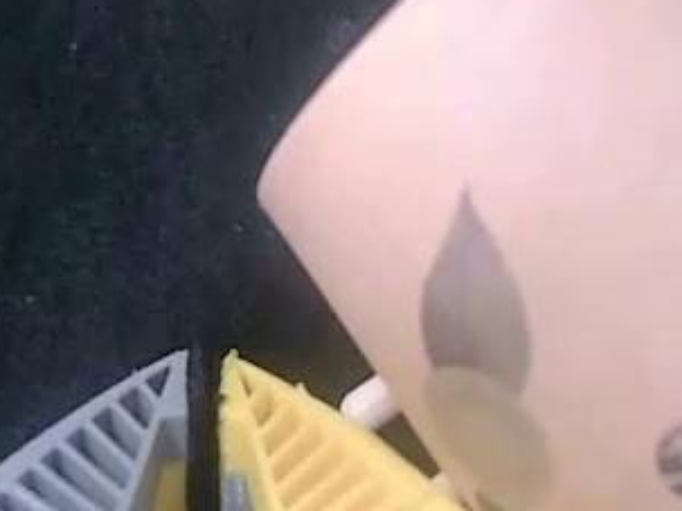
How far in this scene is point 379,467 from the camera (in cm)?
10.9

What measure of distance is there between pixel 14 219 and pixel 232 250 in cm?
2.8

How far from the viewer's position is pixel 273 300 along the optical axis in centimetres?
13.3

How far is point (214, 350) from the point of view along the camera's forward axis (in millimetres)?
133

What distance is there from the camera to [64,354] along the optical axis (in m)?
0.131

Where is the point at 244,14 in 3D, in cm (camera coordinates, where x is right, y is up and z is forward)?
(-1.3, 3.1, 13.2)

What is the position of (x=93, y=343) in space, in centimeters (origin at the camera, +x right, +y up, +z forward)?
(-3.2, -1.1, 13.1)

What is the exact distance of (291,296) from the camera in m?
0.134

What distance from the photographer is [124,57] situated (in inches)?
5.13

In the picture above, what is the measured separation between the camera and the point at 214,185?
13.2 centimetres

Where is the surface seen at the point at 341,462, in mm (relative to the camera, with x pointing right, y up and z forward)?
(0, -22, 110)

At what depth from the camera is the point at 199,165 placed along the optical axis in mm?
132

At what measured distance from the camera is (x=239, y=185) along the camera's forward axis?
0.132 m
